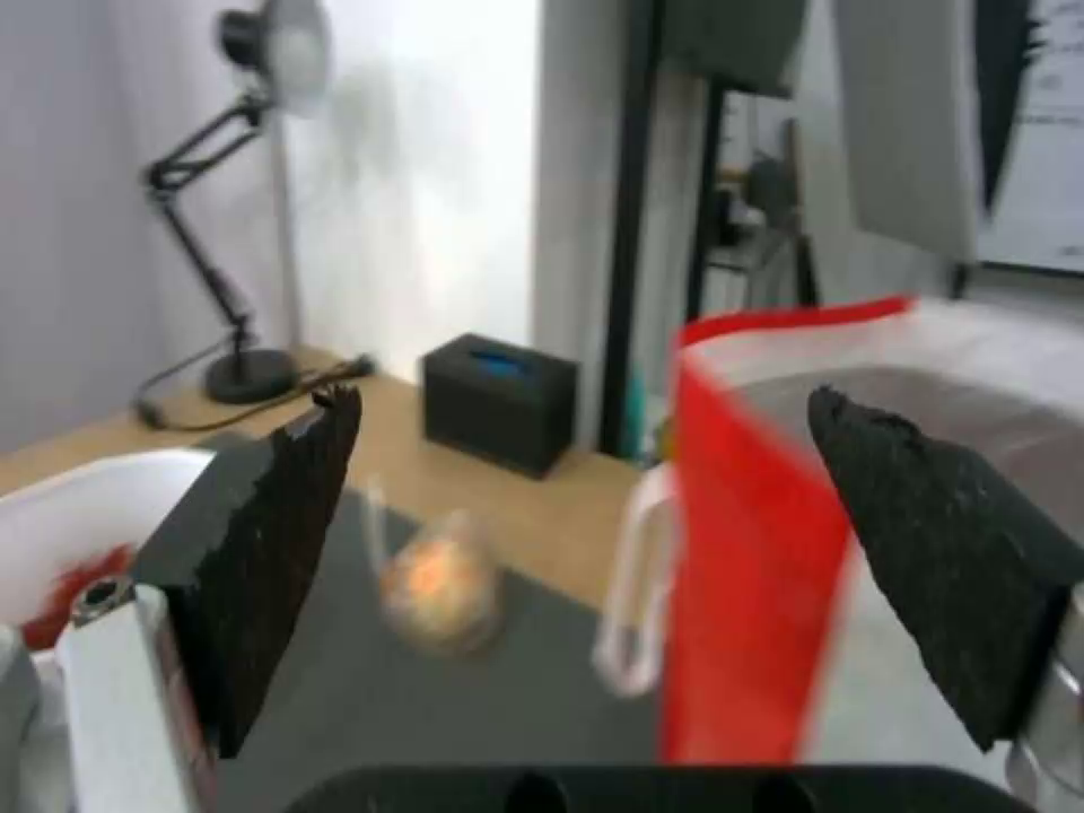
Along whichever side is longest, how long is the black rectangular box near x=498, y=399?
0.215 metres
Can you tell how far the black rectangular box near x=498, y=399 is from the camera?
0.735 metres
